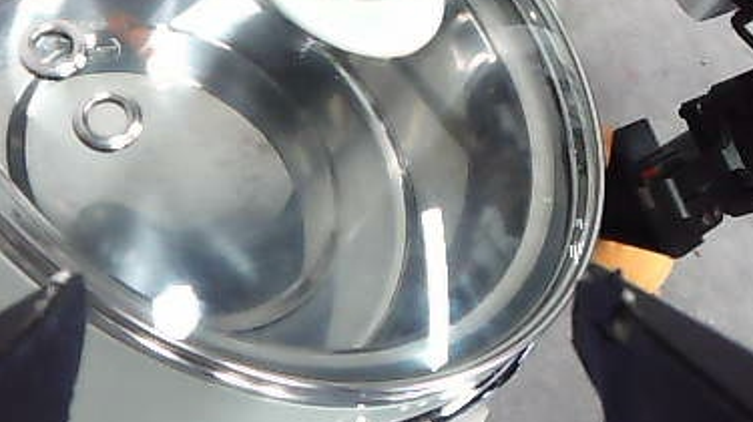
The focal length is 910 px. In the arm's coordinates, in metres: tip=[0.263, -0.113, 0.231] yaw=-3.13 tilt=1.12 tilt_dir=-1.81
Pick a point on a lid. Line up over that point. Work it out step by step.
Lid: at (229, 69)
Spot straight below the gripper: below the picture
Error right in the picture ≈ 0.042 m
Error up in the picture ≈ 0.219 m
Picture right, in the arm's axes = (cos(yaw), sin(yaw)) = (cos(-3.13), sin(-3.13)) = (-1.000, -0.012)
Picture up, in the arm's axes = (-sin(yaw), cos(yaw)) = (0.012, -1.000)
Move = error right × picture right + error up × picture up = 0.042 × (-1.000, -0.012) + 0.219 × (0.012, -1.000) = (-0.039, -0.220) m
Goal = tip + move = (0.263, -0.113) + (-0.039, -0.220) = (0.224, -0.333) m
Length of the move = √((-0.039)² + (-0.220)²) = 0.223 m
Lined up before moving (within 0.02 m)? 0.223 ≥ 0.02, so no
